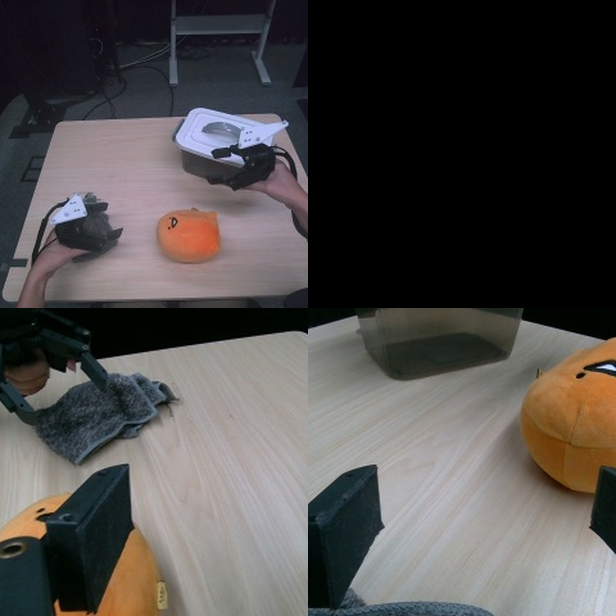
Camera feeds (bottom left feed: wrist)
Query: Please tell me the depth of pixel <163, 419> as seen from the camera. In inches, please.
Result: around 17 inches
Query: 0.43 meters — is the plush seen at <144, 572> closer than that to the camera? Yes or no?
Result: yes
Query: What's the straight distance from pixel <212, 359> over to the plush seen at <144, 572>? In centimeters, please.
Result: around 43 centimeters
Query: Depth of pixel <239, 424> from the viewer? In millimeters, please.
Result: around 407 millimeters
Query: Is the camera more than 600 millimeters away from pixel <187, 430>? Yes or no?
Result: no
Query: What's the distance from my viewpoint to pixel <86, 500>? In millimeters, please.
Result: around 78 millimeters
